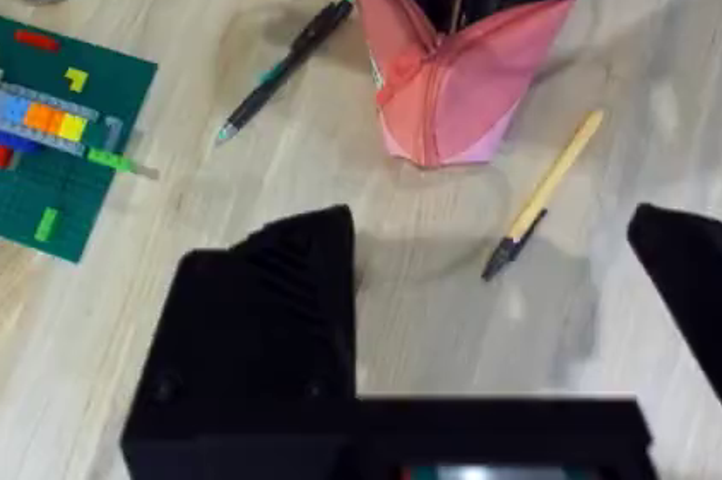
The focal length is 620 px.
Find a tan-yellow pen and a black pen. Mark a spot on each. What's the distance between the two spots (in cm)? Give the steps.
Tan-yellow pen: at (529, 217), depth ≈ 42.8 cm
Black pen: at (331, 17), depth ≈ 46.6 cm
Gap in the image plane ≈ 20.2 cm
Depth gap = 46.6 − 42.8 = 3.8 cm
Total distance = √(gap in the image plane² + depth gap²) = √(20.2² + 3.8²) = 20.6 cm
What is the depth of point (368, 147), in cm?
45.4
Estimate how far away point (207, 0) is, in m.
0.487
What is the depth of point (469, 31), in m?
0.374
